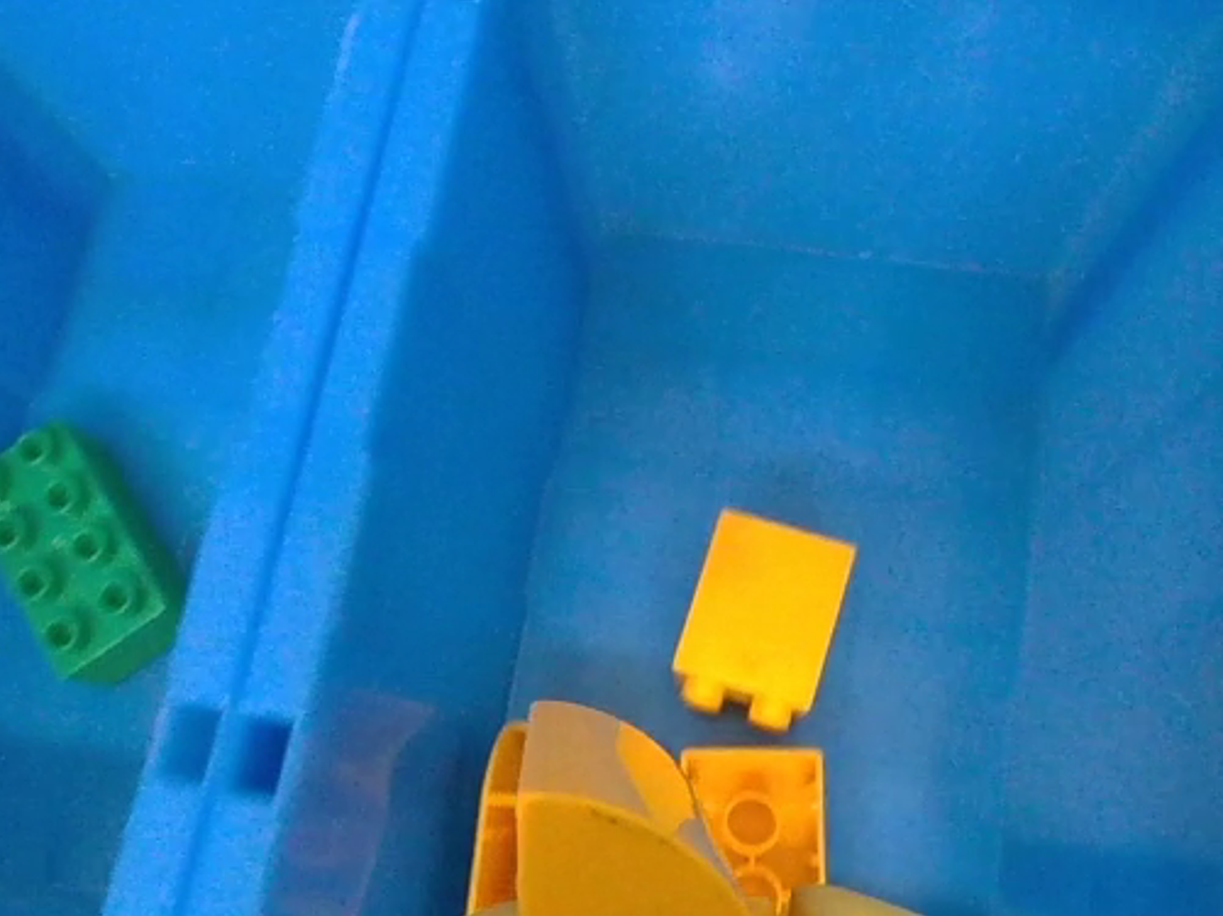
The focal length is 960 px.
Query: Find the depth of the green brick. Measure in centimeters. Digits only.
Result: 24.0
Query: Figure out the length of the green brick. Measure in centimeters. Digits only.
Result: 6.7
